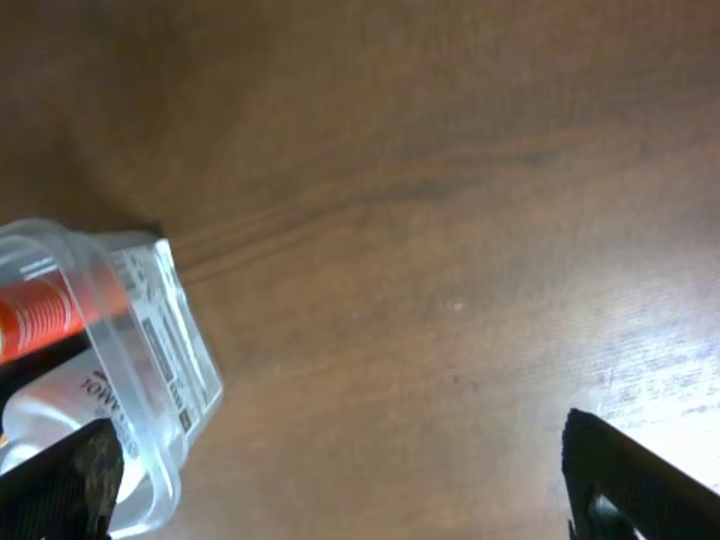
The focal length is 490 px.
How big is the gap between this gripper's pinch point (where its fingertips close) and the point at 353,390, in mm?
187

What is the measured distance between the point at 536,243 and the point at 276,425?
0.177 meters

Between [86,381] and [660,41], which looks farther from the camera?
[660,41]

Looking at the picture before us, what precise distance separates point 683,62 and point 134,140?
282 millimetres

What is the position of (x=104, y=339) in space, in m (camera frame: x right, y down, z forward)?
(-0.097, 0.026, 0.177)

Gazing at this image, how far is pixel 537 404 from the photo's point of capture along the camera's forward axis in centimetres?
27.4

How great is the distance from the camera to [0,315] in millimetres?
149

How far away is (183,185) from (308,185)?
2.78 inches

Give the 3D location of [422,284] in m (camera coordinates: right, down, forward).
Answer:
(0.033, 0.008, 0.267)

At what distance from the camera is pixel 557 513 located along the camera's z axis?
28.3 centimetres

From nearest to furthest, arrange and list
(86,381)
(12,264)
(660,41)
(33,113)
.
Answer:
(12,264) → (86,381) → (660,41) → (33,113)

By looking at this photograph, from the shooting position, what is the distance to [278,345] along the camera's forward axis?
27.7 centimetres

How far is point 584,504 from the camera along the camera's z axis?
8.4cm

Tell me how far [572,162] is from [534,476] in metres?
0.172

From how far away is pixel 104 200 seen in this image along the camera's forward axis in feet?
0.885

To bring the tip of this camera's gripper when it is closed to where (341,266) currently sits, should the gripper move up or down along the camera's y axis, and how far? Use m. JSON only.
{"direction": "up", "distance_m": 0.037}

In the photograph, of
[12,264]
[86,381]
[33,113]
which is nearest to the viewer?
[12,264]

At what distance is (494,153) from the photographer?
254 millimetres

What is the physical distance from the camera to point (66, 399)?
0.619ft

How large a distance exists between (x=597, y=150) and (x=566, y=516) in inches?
8.26

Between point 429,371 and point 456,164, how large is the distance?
0.371ft

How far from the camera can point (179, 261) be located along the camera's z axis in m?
0.273

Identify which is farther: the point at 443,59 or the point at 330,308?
the point at 330,308

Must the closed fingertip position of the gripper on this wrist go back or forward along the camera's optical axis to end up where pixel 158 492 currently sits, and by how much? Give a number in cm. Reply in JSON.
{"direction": "forward", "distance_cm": 8.8}

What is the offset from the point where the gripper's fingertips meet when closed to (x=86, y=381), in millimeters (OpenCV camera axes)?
(-111, 14, 107)

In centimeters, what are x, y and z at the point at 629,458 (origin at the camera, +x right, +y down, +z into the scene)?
(3.9, 2.8, 7.4)
